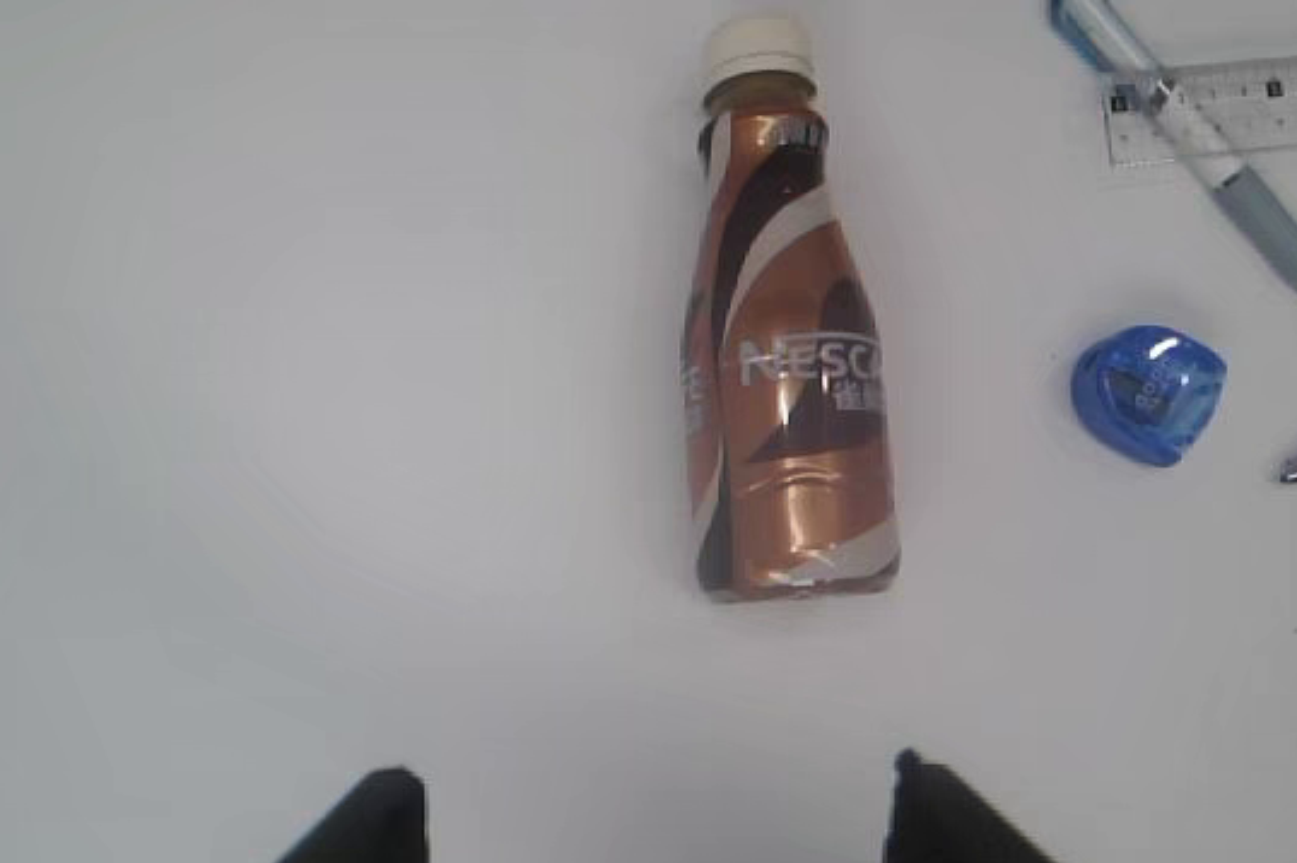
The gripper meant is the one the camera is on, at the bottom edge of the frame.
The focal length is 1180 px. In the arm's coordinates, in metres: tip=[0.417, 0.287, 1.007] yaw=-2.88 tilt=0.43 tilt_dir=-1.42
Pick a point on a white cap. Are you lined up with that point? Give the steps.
White cap: pixel (743, 47)
Where the gripper would land: (609, 686)
Offset right in the image ≈ 0.036 m
Offset up in the image ≈ 0.182 m
Image right, in the arm's axes = (cos(yaw), sin(yaw)) = (cos(-2.88), sin(-2.88)) = (-0.966, -0.259)
Image up, in the arm's axes = (-sin(yaw), cos(yaw)) = (0.259, -0.966)
Move = offset right * image right + offset up * image up = 0.036 * (-0.966, -0.259) + 0.182 * (0.259, -0.966) = (0.012, -0.185) m
Goal = tip + move = (0.417, 0.287) + (0.012, -0.185) = (0.429, 0.102) m
Distance to move = sqrt(0.012^2 + (-0.185)^2) = 0.185 m
Lined up (within 0.02 m)? 0.185 >= 0.02, so no
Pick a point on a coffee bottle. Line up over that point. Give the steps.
Coffee bottle: pixel (782, 348)
Where the gripper would land: (609, 686)
Offset right in the image ≈ 0.045 m
Offset up in the image ≈ 0.094 m
Image right, in the arm's axes = (cos(yaw), sin(yaw)) = (cos(-2.88), sin(-2.88)) = (-0.966, -0.259)
Image up, in the arm's axes = (-sin(yaw), cos(yaw)) = (0.259, -0.966)
Move = offset right * image right + offset up * image up = 0.045 * (-0.966, -0.259) + 0.094 * (0.259, -0.966) = (-0.019, -0.102) m
Goal = tip + move = (0.417, 0.287) + (-0.019, -0.102) = (0.398, 0.185) m
Distance to move = sqrt((-0.019)^2 + (-0.102)^2) = 0.104 m
Already lined up (within 0.02 m)? 0.104 >= 0.02, so no
